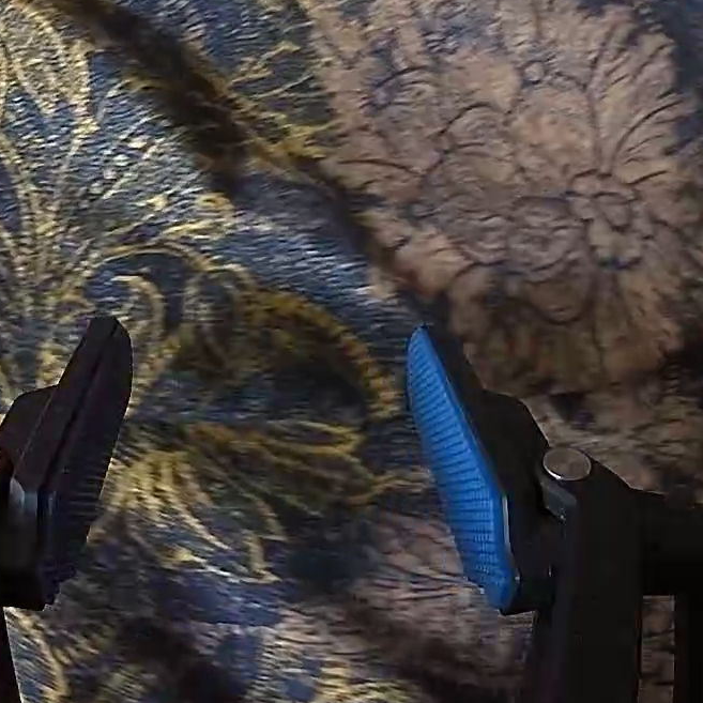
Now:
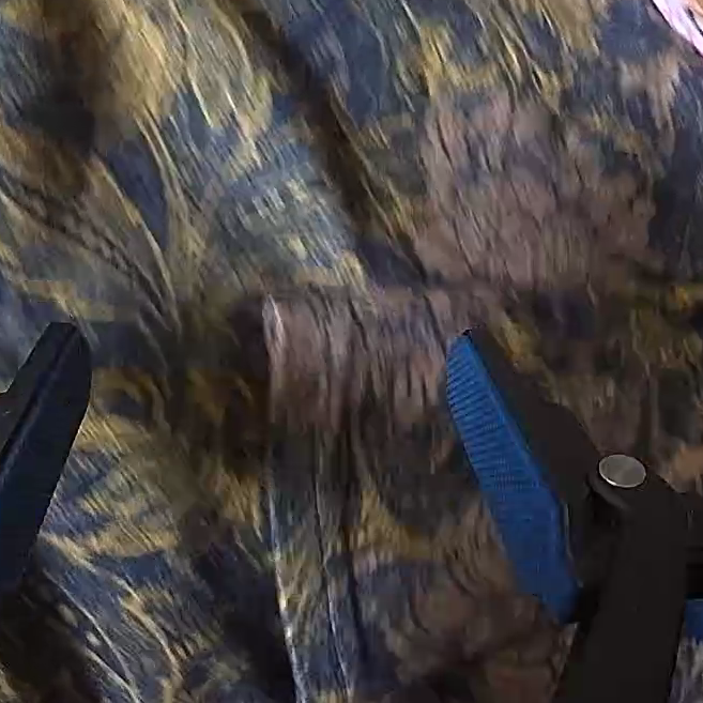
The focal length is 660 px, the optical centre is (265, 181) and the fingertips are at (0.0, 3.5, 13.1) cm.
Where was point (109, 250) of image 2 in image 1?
out of view
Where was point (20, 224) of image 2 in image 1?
out of view
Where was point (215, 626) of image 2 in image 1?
[114, 629]
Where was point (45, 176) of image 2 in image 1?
out of view
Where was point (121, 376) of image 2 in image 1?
out of view
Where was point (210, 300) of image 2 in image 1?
[63, 275]
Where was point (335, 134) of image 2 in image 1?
[186, 80]
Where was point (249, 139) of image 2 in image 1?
[81, 110]
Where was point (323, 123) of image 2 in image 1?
[162, 72]
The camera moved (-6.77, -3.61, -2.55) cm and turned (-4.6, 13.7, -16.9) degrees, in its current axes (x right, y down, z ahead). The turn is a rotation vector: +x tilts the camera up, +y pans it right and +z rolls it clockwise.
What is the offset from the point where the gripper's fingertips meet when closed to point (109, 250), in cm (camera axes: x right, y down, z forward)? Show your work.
Same point in image 1: out of view, so can't triangulate
Depth ≈ 14.7 cm
Right of the camera = (x - centre x) × depth / focal length = (109 - 265) × 14.7 / 660 = -3.5 cm
Down from the camera = (y - centre y) × depth / focal length = (250 - 181) × 14.7 / 660 = 1.5 cm
Offset = (right, down, depth) - fingertips = (-3.5, 1.5, 14.7) - (0.0, 3.5, 13.1) = (-3.5, -2.0, 1.6) cm
Would the fingertips close on that exact spot? no
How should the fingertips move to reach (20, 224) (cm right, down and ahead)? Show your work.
Same point in image 1: out of view, so can't triangulate
Depth ≈ 13.7 cm
Right of the camera ≈ -5.3 cm
Down from the camera ≈ 0.9 cm
Offset = (right, down, depth) - fingertips = (-5.3, 0.9, 13.7) - (0.0, 3.5, 13.1) = (-5.3, -2.6, 0.6) cm
Would the fingertips close on that exact spot? no
